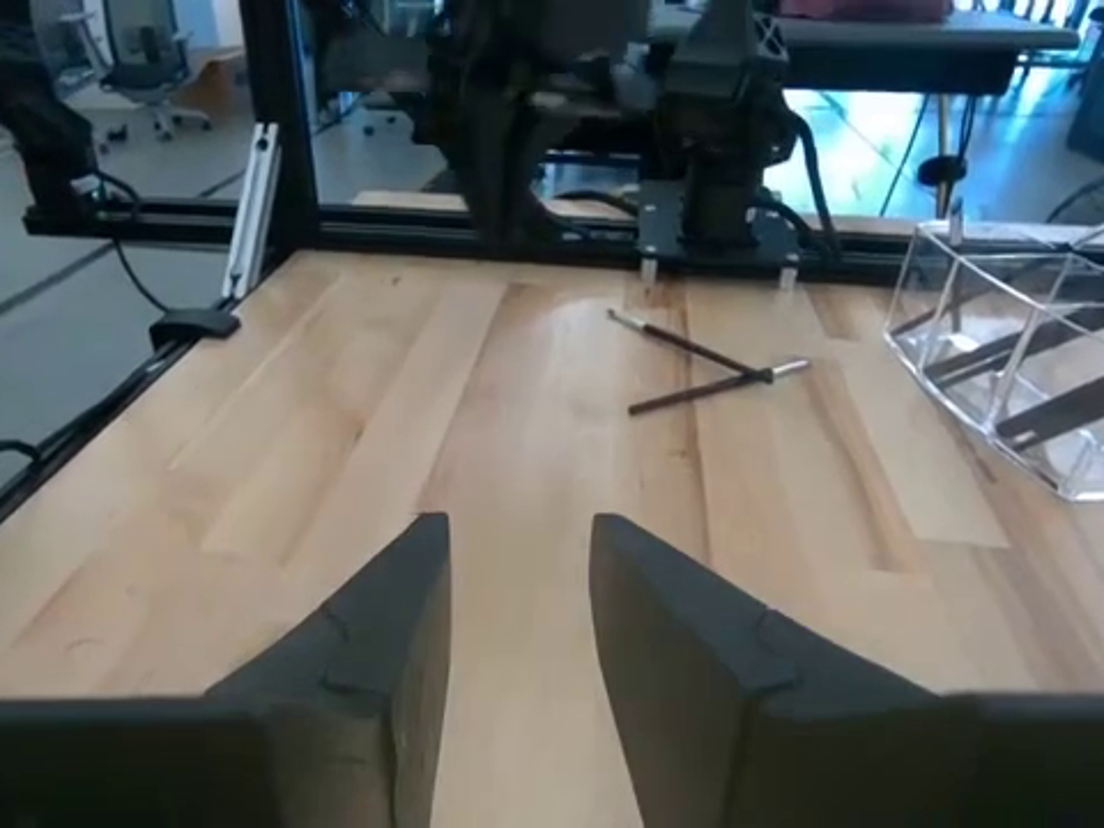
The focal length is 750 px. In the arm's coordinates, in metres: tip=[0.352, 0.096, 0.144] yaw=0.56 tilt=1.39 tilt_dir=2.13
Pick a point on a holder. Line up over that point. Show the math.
Holder: pixel (1043, 353)
Going straight down, the gripper lands: below the image
Error right in the image ≈ 0.295 m
Error up in the image ≈ 0.263 m
Image right, in the arm's axes = (cos(yaw), sin(yaw)) = (cos(0.56), sin(0.56)) = (0.847, 0.531)
Image up, in the arm's axes = (-sin(yaw), cos(yaw)) = (-0.531, 0.847)
Move = error right * image right + error up * image up = 0.295 * (0.847, 0.531) + 0.263 * (-0.531, 0.847) = (0.110, 0.379) m
New position = tip + move = (0.352, 0.096) + (0.110, 0.379) = (0.462, 0.475) m
Length of the move = sqrt(0.110^2 + 0.379^2) = 0.395 m
Lined up already (within 0.02 m)? 0.395 >= 0.02, so no
